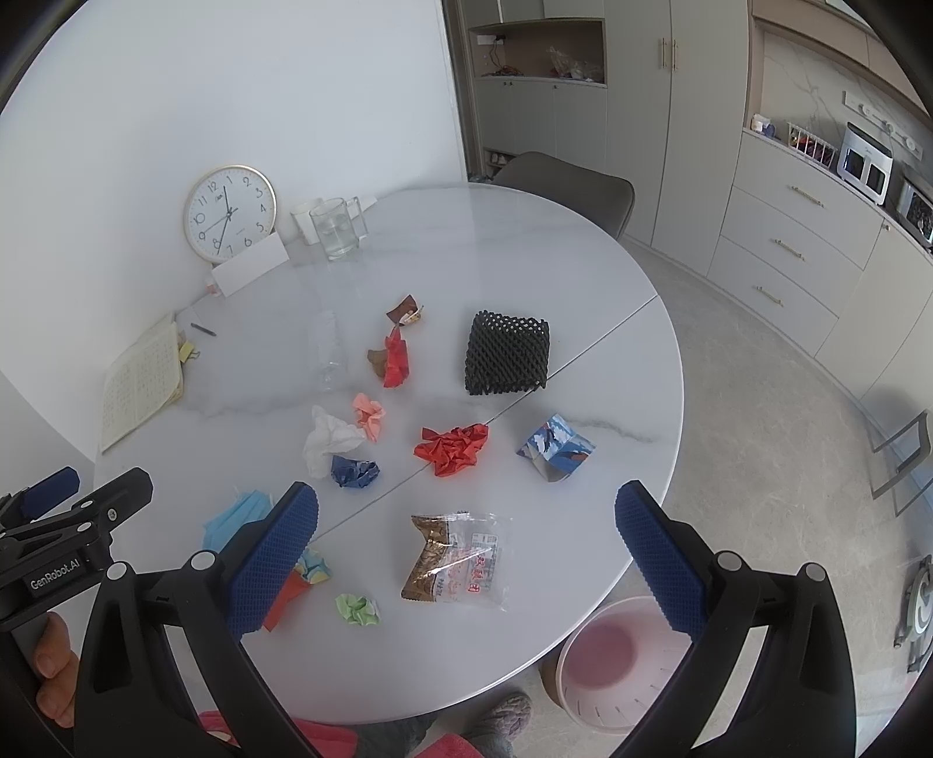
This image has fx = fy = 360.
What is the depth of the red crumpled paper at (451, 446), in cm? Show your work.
Actual size ≈ 4.8 cm
Edge pixels: (450, 430), (454, 474)
Apparent size = sqrt((454 - 450)^2 + (474 - 430)^2) = 44 px
Depth = focal length * actual size / apparent size = 360 * 4.8 / 44 = 39.3 cm
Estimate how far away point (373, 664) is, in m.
0.273
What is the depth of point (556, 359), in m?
0.485
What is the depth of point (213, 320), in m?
0.681
